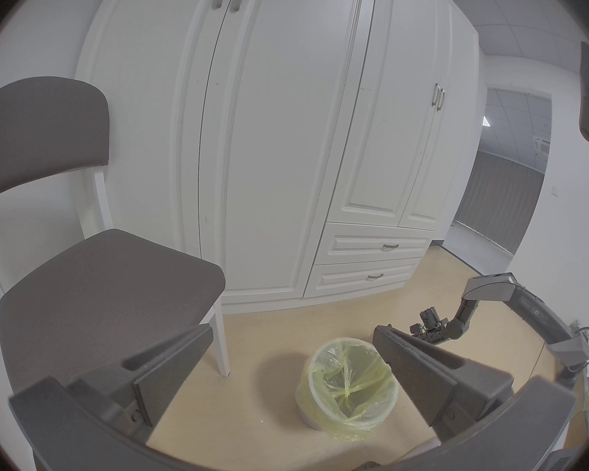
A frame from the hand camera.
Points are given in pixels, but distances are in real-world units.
range the spot at <227, 124> to the spot at <152, 217> - 317 mm.
closest between the spot at <298, 224> and the spot at <227, 124> - The spot at <227, 124>.
farther from viewpoint the spot at <152, 217> vs the spot at <402, 344> - The spot at <152, 217>.
larger camera distance the spot at <272, 209> or the spot at <306, 306> - The spot at <306, 306>.
point-to-point distance the spot at <306, 306>–the spot at <402, 344> - 814 mm.
